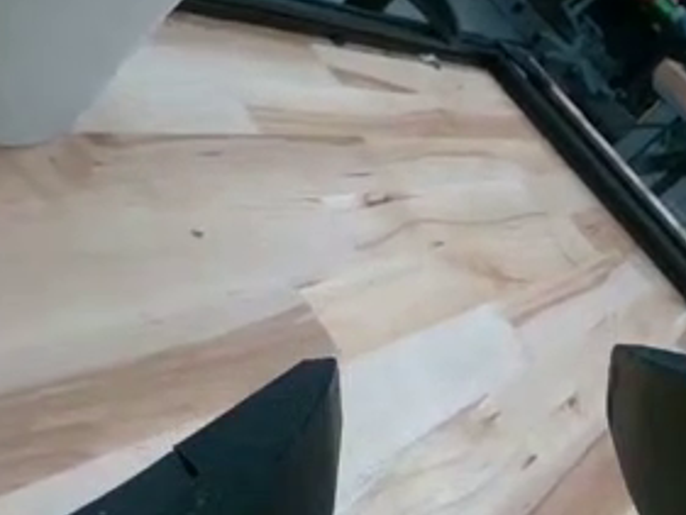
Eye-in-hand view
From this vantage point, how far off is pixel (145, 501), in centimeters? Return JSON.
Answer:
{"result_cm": 7}
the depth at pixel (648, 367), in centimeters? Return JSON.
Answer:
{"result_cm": 9}
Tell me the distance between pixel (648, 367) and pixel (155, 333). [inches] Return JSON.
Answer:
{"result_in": 8}
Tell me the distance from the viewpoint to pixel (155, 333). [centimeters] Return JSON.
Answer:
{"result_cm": 27}
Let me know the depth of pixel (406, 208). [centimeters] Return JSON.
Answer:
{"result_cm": 43}
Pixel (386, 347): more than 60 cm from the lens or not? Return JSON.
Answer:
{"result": false}
